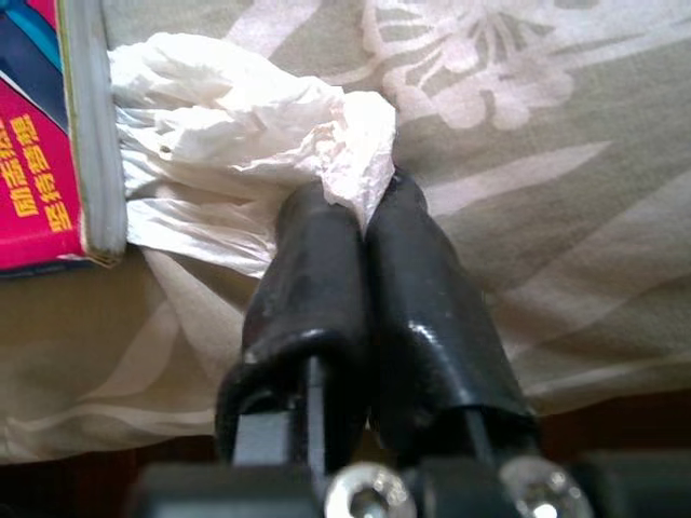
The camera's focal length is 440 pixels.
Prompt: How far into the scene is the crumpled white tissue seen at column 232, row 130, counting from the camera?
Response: around 9.6 centimetres

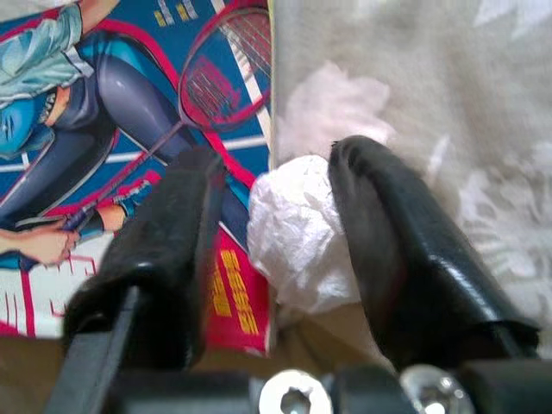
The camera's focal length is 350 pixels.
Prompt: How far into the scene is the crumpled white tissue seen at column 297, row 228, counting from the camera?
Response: around 9.7 centimetres

